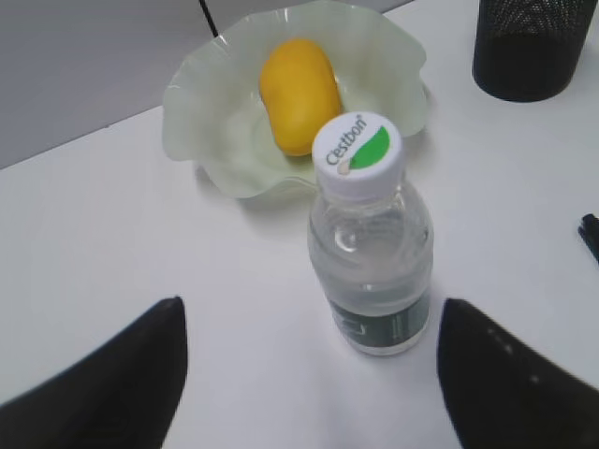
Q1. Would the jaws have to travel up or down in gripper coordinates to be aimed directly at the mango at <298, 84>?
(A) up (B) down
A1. (A) up

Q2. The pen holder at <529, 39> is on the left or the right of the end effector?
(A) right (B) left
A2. (A) right

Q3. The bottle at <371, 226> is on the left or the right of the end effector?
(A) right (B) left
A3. (A) right

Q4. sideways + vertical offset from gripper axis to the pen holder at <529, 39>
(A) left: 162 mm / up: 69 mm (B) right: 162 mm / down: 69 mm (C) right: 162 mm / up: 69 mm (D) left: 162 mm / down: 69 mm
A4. (C) right: 162 mm / up: 69 mm

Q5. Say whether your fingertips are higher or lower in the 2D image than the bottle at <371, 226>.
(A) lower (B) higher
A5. (A) lower

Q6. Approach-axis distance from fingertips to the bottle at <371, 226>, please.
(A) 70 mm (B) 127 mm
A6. (A) 70 mm

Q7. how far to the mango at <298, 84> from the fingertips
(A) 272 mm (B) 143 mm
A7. (A) 272 mm

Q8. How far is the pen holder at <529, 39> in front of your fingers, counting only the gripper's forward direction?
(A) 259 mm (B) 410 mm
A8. (A) 259 mm

